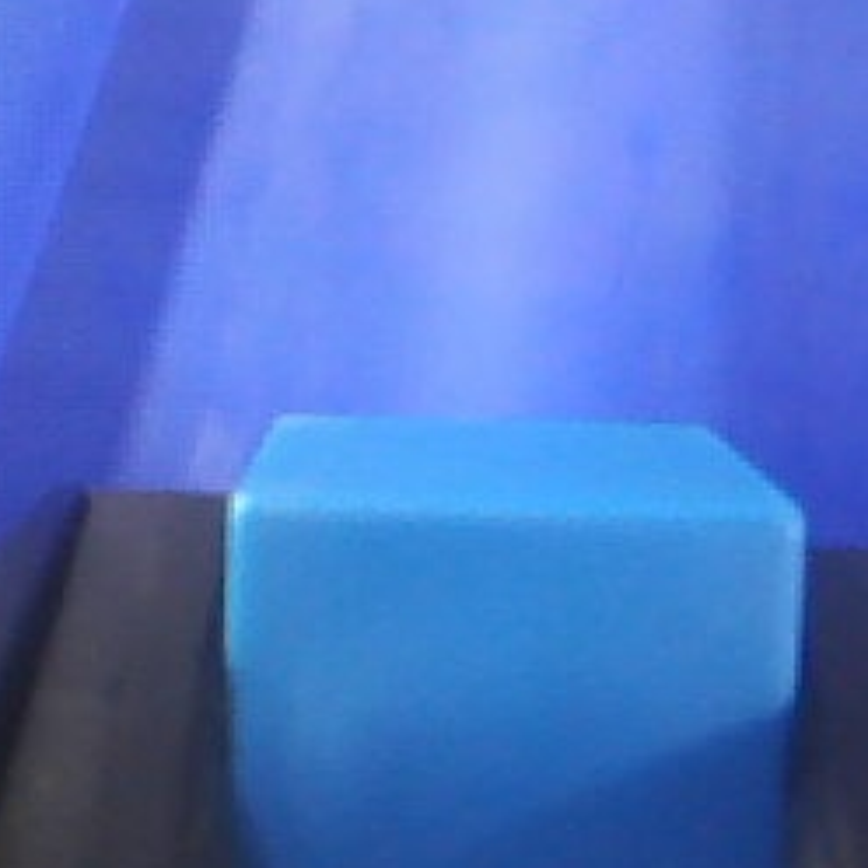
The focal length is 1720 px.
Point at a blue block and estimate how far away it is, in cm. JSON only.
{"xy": [516, 635], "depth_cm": 9.8}
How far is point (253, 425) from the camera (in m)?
0.40
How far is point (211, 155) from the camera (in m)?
0.45
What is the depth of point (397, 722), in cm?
9.9
